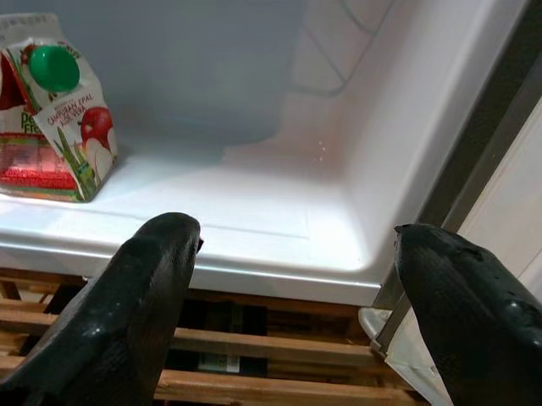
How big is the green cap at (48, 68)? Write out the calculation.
True size ≈ 3.2 cm
Endpoints: (30, 68), (78, 68)
Apparent size = 78 − 30 = 48 px
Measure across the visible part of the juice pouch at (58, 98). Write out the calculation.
True size ≈ 12.6 cm
Endpoints: (58, 23), (58, 199)
Apparent size = 199 − 23 = 176 px
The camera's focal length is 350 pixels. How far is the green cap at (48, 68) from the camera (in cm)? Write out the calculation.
Distance from the camera = focal length × true size / apparent size = 350 × 3.2 / 48 = 23.3 cm
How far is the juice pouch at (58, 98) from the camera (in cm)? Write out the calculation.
Distance from the camera = focal length × true size / apparent size = 350 × 12.6 / 176 = 25.1 cm
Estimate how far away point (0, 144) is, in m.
0.239
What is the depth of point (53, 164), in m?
0.250
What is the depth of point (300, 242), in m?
0.247
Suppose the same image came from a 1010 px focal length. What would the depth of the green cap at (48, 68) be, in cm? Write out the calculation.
Distance from the camera = focal length × true size / apparent size = 1010 × 3.2 / 48 = 67.3 cm
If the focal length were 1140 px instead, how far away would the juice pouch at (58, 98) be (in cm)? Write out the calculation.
Distance from the camera = focal length × true size / apparent size = 1140 × 12.6 / 176 = 81.6 cm
